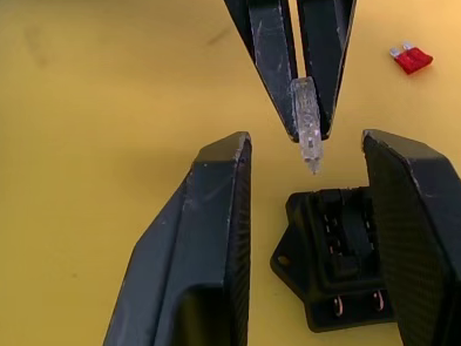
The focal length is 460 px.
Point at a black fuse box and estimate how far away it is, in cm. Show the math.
Position in the image: (338, 266)
Edge pixels: (313, 192), (339, 328)
Size in the image = sqrt((339 - 313)^2 + (328 - 192)^2) = 138 px
Physical size: about 4.8 cm
Depth = focal length * physical size / size in the image = 460 * 4.8 / 138 = 16.0 cm
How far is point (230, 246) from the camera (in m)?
0.064
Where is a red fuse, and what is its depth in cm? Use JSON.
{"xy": [411, 59], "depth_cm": 24.7}
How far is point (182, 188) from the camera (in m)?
0.075
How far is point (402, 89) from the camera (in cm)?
23.6
